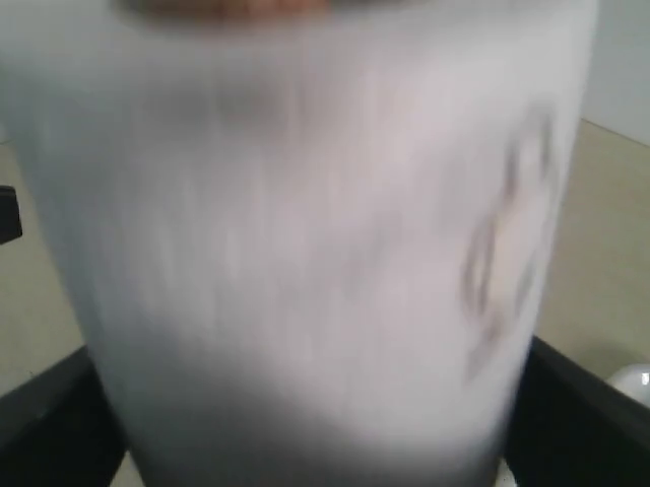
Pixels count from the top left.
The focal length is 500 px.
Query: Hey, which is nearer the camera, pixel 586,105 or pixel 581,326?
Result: Going with pixel 581,326.
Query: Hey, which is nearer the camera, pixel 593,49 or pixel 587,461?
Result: Going with pixel 587,461.
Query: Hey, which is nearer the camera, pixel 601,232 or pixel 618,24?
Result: Going with pixel 601,232.
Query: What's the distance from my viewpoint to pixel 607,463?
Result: Pixel 607,463 sits about 6.7cm away.
